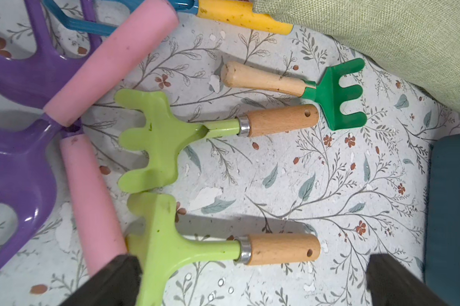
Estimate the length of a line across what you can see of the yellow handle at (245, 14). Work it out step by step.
Real span ≈ 9.3 cm
Opposite edges: (198, 3), (292, 25)
Span in pixels = √((292 - 198)² + (25 - 3)²) = 97 px
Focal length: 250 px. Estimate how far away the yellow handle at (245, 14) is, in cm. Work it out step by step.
Depth = focal length × real span / span in pixels = 250 × 9.3 / 97 = 24.0 cm
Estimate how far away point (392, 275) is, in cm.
7.6
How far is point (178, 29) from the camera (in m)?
0.232
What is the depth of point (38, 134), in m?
0.156
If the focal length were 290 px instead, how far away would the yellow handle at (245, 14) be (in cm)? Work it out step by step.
Depth = focal length × real span / span in pixels = 290 × 9.3 / 97 = 27.8 cm
